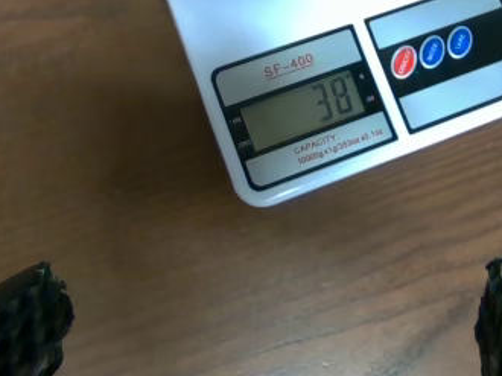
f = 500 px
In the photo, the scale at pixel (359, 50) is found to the right of the gripper.
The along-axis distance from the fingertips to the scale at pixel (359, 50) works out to 14 cm.
